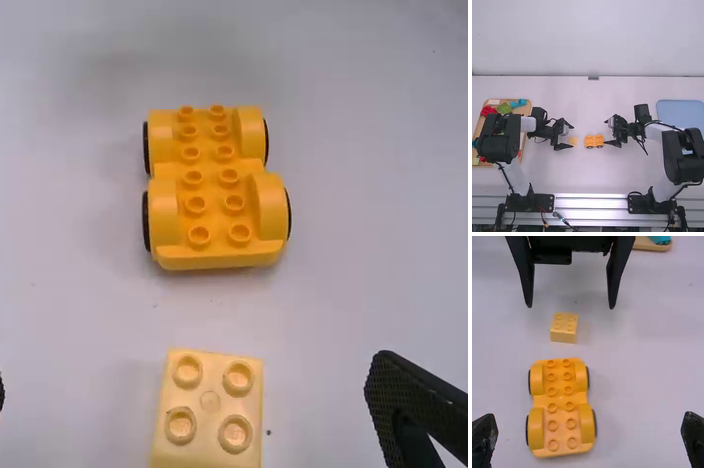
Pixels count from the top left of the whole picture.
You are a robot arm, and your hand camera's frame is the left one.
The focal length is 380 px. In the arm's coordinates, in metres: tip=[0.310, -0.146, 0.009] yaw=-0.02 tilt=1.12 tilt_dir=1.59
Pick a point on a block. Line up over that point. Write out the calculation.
Block: pixel (207, 408)
Going straight down, the gripper lands at: (193, 406)
Gap right in the image ≈ 0.005 m
Gap up in the image ≈ -0.001 m
Image right, in the arm's axes = (cos(yaw), sin(yaw)) = (cos(-0.02), sin(-0.02)) = (1.000, -0.020)
Image up, in the arm's axes = (-sin(yaw), cos(yaw)) = (0.020, 1.000)
Move = gap right × image right + gap up × image up = 0.005 × (1.000, -0.020) + (-0.001) × (0.020, 1.000) = (0.005, -0.001) m
New position = tip + move = (0.310, -0.146) + (0.005, -0.001) = (0.315, -0.147) m
Length of the move = √(0.005² + (-0.001)²) = 0.005 m
Lined up to begin with (within 0.02 m)? 0.005 < 0.02, so yes
